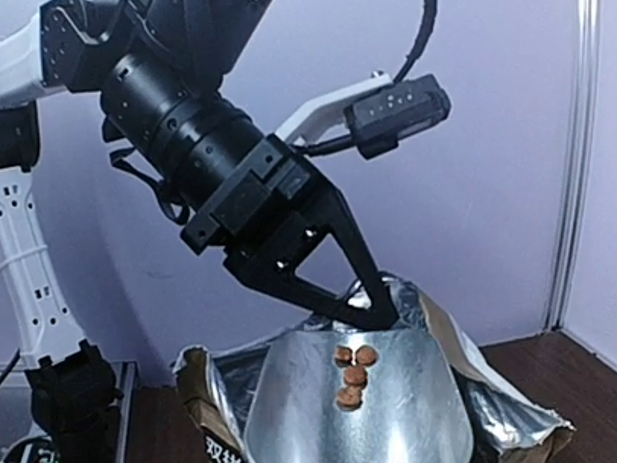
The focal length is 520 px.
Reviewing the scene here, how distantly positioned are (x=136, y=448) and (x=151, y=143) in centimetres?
44.0

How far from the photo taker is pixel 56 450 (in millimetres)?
483

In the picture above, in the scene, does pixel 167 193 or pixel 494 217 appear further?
pixel 494 217

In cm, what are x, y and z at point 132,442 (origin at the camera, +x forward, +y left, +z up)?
(56.4, 21.4, -25.3)

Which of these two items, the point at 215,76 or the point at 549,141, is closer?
the point at 215,76

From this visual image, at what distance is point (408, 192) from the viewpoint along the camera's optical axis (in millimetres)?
744

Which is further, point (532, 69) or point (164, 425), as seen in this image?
point (532, 69)

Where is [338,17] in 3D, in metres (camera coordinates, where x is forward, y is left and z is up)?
(0.642, -0.036, 0.283)

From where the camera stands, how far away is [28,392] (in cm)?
63.0

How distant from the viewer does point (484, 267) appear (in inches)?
32.11

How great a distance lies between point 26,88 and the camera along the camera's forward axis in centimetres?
34.1

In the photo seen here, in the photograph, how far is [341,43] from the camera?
65.4cm

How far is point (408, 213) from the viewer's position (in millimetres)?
754

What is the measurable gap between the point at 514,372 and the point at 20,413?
0.696 metres

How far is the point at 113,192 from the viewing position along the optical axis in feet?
2.156

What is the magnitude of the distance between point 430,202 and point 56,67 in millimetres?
590

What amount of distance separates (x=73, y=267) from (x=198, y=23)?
544mm
